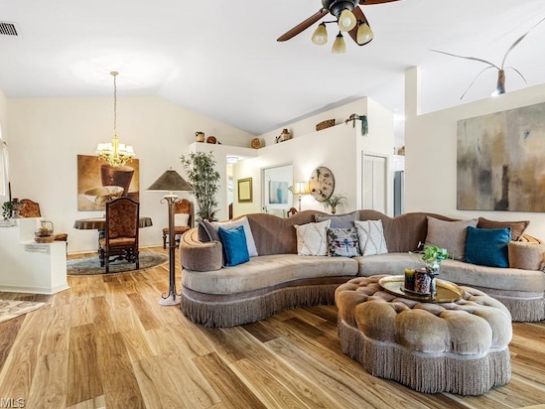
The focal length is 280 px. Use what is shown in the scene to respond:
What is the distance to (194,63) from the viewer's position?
4878 millimetres

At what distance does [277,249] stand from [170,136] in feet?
15.5

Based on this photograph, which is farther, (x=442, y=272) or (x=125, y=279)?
(x=125, y=279)

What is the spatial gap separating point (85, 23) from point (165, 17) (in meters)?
0.92

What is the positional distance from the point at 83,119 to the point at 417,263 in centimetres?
675

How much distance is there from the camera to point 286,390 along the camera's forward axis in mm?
1692

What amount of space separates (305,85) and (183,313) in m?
4.24

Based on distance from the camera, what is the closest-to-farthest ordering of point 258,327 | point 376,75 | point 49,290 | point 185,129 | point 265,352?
point 265,352 < point 258,327 < point 49,290 < point 376,75 < point 185,129

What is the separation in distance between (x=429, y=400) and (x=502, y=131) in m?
3.23

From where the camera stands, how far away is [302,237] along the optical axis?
3472mm

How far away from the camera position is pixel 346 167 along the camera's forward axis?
5.21 meters

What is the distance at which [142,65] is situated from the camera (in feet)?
15.7

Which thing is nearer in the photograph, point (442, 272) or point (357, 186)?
point (442, 272)

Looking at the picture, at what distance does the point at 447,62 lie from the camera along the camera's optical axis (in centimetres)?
404

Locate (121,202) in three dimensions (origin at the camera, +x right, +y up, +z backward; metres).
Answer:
(-2.31, 0.04, -4.34)

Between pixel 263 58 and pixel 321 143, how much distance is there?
6.66 feet

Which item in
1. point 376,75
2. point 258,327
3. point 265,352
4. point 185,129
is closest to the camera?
point 265,352

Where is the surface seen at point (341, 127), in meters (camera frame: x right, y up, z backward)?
(1.31, 1.45, -5.30)

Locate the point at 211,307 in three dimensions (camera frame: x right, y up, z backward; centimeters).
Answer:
(-55, -93, -256)

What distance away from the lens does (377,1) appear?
80.2 inches

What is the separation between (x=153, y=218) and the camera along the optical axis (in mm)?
6662

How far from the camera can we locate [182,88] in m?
6.03

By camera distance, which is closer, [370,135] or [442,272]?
[442,272]
